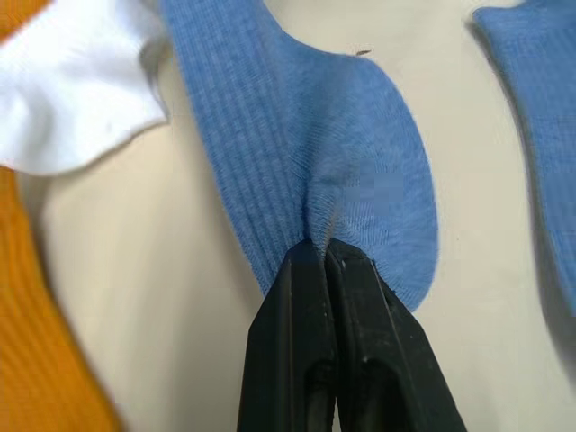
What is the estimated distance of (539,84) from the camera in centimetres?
14.4

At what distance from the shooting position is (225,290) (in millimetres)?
125

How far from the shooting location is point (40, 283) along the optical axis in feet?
0.424

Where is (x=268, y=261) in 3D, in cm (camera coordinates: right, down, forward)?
(-0.5, 1.2, 9.5)

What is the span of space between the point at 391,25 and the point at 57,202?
17.3 centimetres

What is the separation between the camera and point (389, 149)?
116 millimetres

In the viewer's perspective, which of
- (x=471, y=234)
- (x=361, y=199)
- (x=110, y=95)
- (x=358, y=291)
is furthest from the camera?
(x=110, y=95)

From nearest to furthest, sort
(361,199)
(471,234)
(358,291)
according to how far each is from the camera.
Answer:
(358,291), (361,199), (471,234)

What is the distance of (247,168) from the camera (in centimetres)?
10.0

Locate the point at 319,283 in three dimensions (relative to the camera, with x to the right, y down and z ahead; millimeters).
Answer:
(6, 13, 70)

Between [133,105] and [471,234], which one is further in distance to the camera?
[133,105]

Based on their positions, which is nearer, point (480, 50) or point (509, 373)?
point (509, 373)

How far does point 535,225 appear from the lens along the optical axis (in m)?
0.126

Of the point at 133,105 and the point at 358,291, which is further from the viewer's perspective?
the point at 133,105

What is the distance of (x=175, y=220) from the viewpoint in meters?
0.141

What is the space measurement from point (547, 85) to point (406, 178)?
0.272 ft

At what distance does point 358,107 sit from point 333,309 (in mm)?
72

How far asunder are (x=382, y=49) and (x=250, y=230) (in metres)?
0.120

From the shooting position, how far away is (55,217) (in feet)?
0.483

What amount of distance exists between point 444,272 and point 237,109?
8.6cm

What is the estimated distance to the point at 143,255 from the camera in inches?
5.37

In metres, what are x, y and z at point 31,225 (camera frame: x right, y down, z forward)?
(-0.106, 0.005, 0.146)

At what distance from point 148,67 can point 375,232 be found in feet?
0.428
